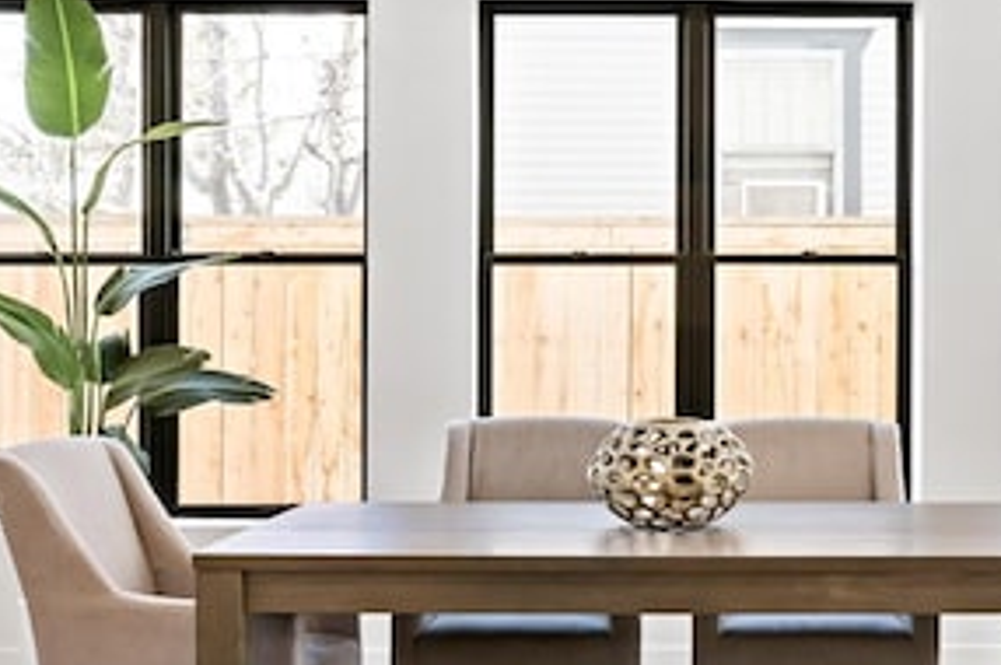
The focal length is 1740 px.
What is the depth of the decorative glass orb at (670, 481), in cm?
330.1
